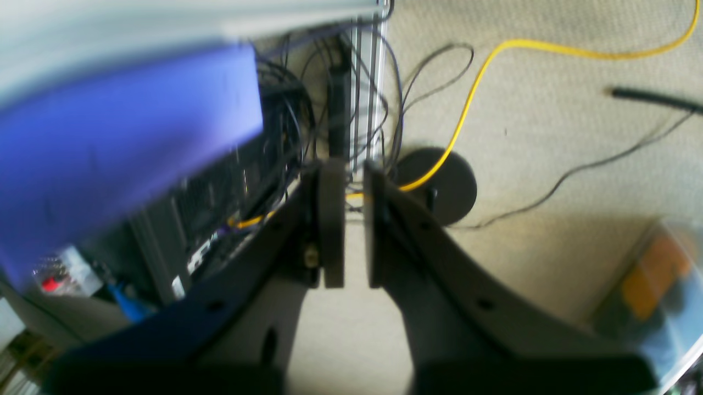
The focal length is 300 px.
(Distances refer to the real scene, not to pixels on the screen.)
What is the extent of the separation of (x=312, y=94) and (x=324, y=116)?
0.194 feet

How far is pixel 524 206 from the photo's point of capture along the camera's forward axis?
69.6cm

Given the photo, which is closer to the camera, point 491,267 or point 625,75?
point 625,75

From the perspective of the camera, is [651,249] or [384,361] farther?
[384,361]

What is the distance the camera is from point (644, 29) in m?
0.491

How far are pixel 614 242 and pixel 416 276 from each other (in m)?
0.854

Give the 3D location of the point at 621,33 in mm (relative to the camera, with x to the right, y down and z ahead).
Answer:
(455, -278, 501)

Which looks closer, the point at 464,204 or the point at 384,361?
the point at 464,204

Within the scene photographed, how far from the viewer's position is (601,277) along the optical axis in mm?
744

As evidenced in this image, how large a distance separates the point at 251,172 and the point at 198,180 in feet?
0.457

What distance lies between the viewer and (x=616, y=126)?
22.41 inches

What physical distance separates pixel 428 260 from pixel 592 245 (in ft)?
2.771

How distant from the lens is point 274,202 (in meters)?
0.655

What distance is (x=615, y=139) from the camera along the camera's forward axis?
1.904 feet

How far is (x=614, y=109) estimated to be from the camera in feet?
1.827

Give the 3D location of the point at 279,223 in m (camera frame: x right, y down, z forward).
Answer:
(-0.021, 0.007, 0.087)

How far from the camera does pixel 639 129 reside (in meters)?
0.562

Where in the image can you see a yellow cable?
(467, 105)
